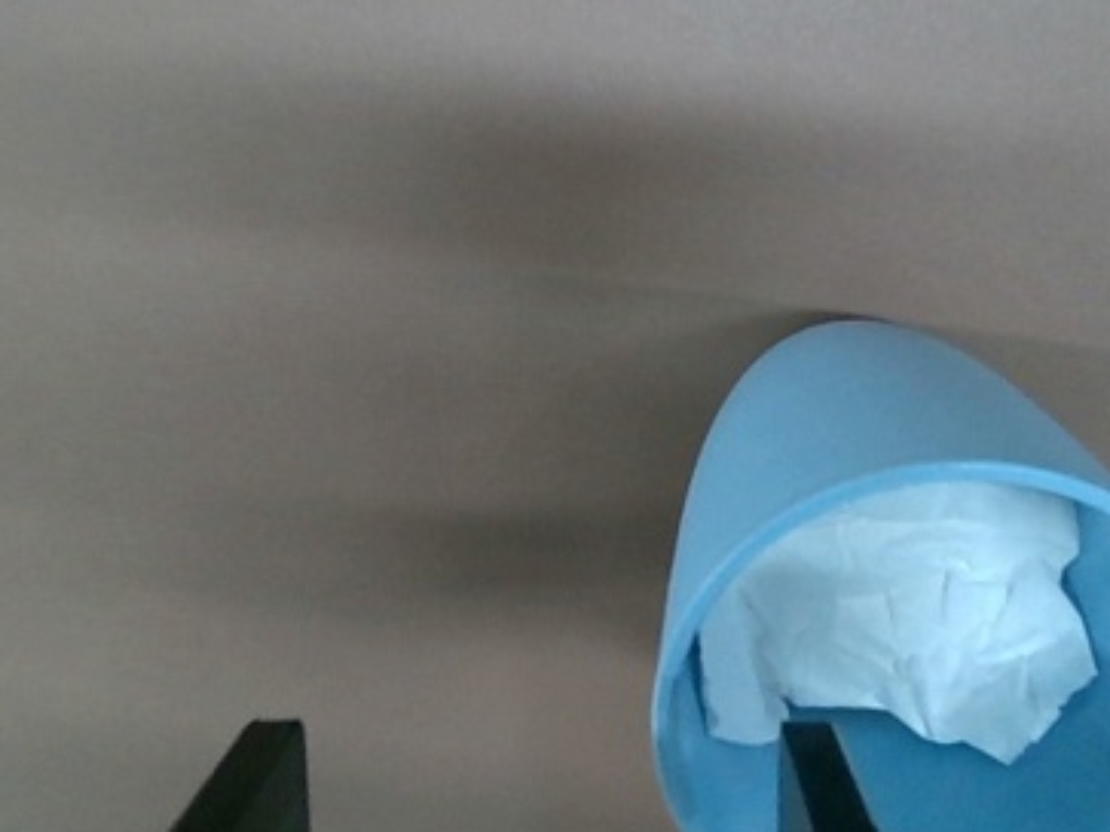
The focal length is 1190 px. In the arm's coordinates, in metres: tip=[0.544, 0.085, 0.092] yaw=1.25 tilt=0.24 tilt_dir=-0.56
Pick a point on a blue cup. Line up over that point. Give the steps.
Blue cup: pixel (943, 622)
Where the gripper would land: (593, 463)
Gap right in the picture ~ 0.061 m
Gap up in the picture ~ 0.004 m
Picture right, in the arm's axes = (cos(yaw), sin(yaw)) = (cos(1.25), sin(1.25)) = (0.315, 0.949)
Picture up, in the arm's axes = (-sin(yaw), cos(yaw)) = (-0.949, 0.315)
Move = gap right * picture right + gap up * picture up = 0.061 * (0.315, 0.949) + 0.004 * (-0.949, 0.315) = (0.015, 0.059) m
Goal = tip + move = (0.544, 0.085) + (0.015, 0.059) = (0.559, 0.144) m
Distance to move = sqrt(0.015**2 + 0.059**2) = 0.061 m
Already lined up (within 0.02 m)? 0.061 >= 0.02, so no
